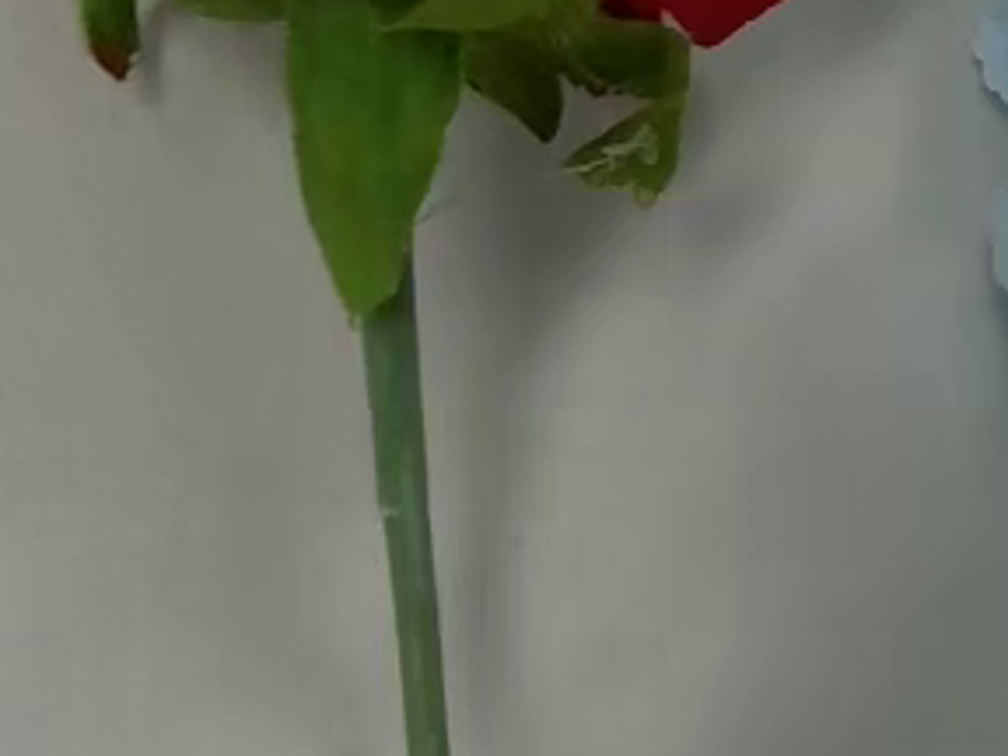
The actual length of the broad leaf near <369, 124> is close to 1 inch.
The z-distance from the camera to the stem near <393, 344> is 6 inches.
